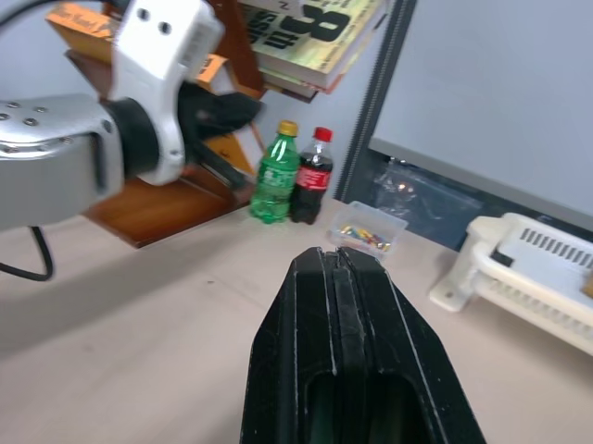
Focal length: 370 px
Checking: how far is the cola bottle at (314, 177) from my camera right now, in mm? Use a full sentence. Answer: Relative to the camera, the cola bottle at (314, 177) sits at a depth of 581 mm.
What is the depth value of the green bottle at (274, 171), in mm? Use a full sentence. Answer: The camera sees the green bottle at (274, 171) at a depth of 552 mm.
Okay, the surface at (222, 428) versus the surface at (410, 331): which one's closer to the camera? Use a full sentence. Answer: Between the surface at (410, 331) and the surface at (222, 428), the nearer to the camera turns out to be the surface at (410, 331).
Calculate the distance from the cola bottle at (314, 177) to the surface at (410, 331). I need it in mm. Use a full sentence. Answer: The distance of the cola bottle at (314, 177) from the surface at (410, 331) is about 525 mm.
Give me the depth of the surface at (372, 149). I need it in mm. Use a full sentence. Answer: The distance between the camera and the surface at (372, 149) comes out to 906 mm.
